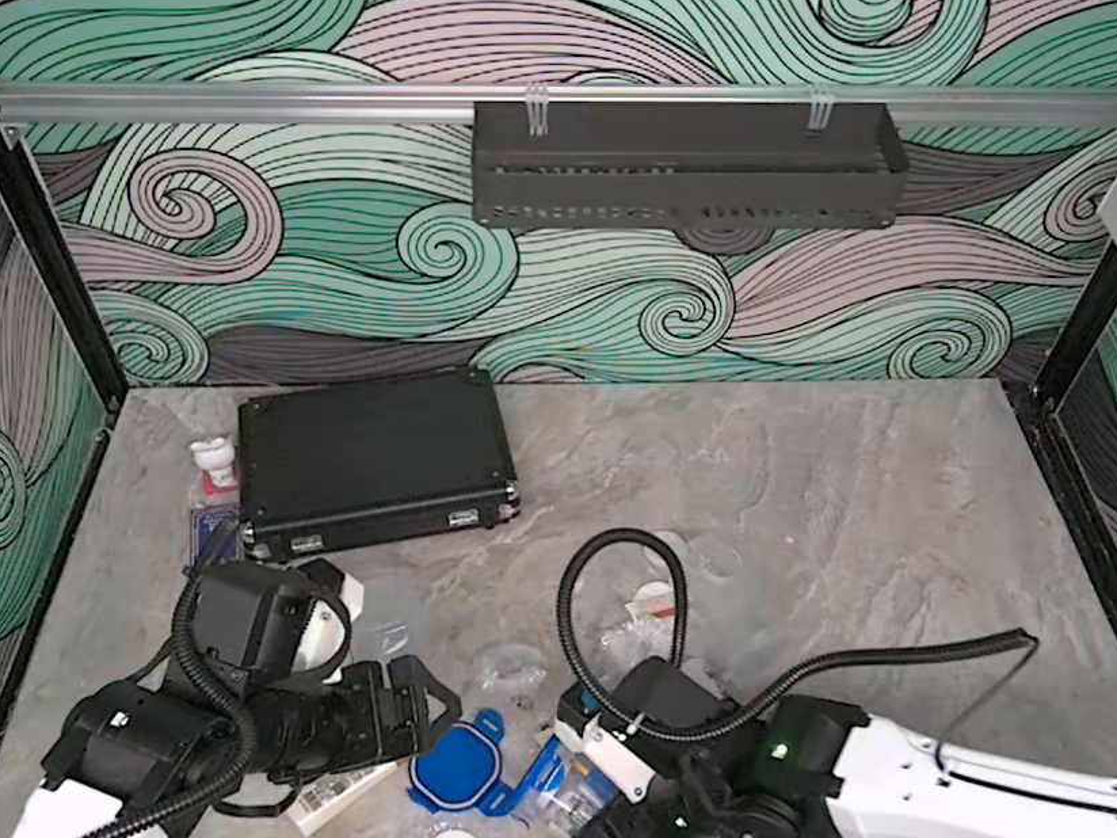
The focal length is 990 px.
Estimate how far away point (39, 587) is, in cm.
109.9
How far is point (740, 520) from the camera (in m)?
1.11
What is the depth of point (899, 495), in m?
1.13
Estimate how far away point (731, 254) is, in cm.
114.1
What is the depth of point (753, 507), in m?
1.12
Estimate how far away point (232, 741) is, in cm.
52.9
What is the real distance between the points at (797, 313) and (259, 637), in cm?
84.2
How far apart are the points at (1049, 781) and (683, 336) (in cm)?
80.6
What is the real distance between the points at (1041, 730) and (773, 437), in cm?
42.6
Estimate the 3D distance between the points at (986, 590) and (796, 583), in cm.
20.1
